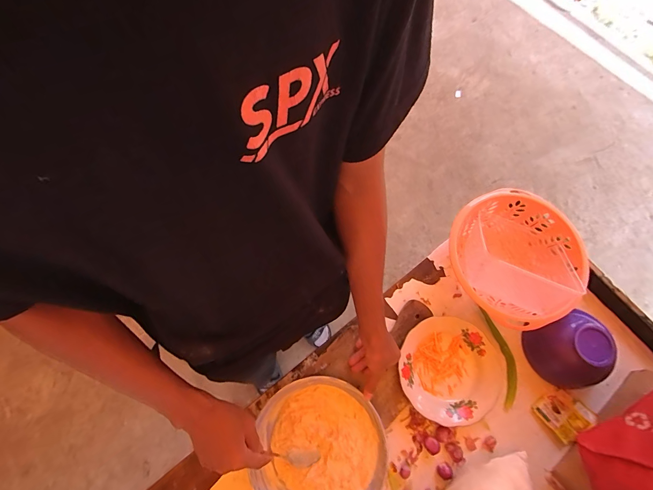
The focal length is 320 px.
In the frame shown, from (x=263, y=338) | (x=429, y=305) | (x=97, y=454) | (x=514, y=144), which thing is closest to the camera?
(x=263, y=338)

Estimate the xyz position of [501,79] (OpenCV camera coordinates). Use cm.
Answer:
(92.5, -88.0, 167.3)

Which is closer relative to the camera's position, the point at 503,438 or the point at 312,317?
the point at 312,317

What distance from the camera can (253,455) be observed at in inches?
17.33

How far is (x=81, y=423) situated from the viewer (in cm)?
115.9

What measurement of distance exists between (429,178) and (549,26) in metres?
1.226

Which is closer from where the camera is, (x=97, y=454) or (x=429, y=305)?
(x=429, y=305)

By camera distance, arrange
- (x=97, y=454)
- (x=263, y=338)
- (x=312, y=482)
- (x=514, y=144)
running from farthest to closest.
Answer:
(x=514, y=144), (x=97, y=454), (x=312, y=482), (x=263, y=338)

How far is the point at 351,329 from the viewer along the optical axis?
1.982ft

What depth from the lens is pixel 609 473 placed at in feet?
1.412

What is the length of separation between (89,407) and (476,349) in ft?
4.460

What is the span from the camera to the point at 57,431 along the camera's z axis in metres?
1.166

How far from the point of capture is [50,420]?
1171 mm

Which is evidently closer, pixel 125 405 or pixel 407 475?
pixel 407 475

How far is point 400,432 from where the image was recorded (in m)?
0.566

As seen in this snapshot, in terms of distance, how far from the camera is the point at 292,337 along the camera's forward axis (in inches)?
18.77

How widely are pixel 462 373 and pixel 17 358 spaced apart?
4.952ft

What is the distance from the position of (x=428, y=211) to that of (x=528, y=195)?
2.997ft

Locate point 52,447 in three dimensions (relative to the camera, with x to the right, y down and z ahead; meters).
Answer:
(-1.006, 0.746, 1.160)

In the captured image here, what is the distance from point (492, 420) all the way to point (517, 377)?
0.298 ft

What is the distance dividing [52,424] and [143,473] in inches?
15.75

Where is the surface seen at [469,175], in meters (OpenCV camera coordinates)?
(0.690, -0.334, 1.519)

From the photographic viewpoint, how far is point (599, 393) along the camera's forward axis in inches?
22.87
